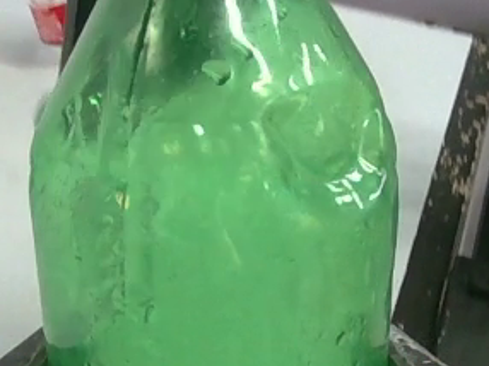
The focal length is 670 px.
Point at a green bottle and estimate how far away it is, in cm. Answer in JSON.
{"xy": [212, 226], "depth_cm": 9.3}
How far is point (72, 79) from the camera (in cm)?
10.3
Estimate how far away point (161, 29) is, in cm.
9.6
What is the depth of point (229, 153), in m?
0.09
